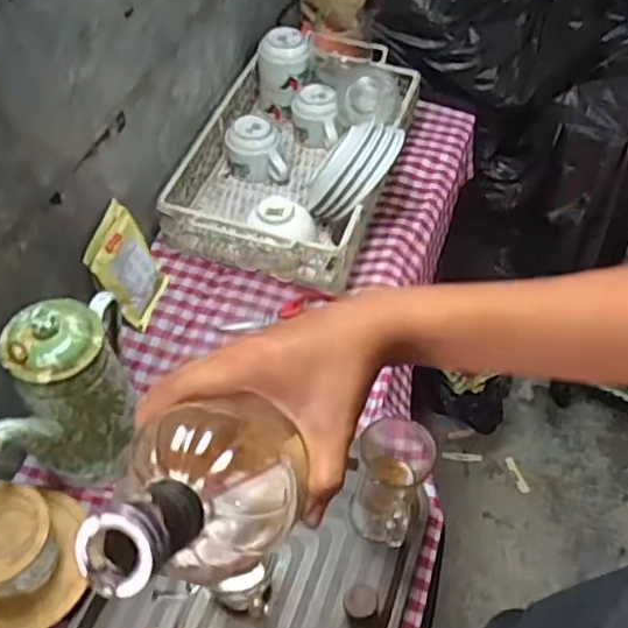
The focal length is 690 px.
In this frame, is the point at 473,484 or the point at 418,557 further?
the point at 473,484

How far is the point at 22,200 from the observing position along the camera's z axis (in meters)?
0.666

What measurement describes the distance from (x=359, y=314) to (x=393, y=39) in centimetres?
83.2

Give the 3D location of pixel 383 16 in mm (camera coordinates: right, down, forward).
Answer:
(107, -450, 1107)

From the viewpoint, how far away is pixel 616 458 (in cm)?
156.4

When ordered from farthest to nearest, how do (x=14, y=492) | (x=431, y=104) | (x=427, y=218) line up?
(x=431, y=104) > (x=427, y=218) > (x=14, y=492)

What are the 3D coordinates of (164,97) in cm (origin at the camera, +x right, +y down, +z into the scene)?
(-19.0, -27.2, 90.9)

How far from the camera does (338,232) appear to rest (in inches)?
37.60

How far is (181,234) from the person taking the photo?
0.909m

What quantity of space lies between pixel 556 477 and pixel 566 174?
0.708m

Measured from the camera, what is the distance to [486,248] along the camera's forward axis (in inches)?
51.30

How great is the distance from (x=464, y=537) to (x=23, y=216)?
3.625ft

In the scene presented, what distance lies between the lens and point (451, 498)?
1505 millimetres

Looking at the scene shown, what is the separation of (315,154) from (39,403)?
1.906 ft

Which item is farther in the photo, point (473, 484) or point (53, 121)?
point (473, 484)

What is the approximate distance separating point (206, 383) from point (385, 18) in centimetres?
90.0

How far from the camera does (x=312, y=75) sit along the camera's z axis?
1053mm

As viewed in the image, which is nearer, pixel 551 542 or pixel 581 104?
pixel 581 104

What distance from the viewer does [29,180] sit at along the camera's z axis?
66.9cm

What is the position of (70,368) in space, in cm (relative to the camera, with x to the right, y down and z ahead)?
(-22.3, 5.2, 63.0)

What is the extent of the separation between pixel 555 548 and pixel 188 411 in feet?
4.153

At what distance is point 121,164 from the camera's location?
0.829 meters

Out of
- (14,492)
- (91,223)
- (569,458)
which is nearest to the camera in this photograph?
(14,492)
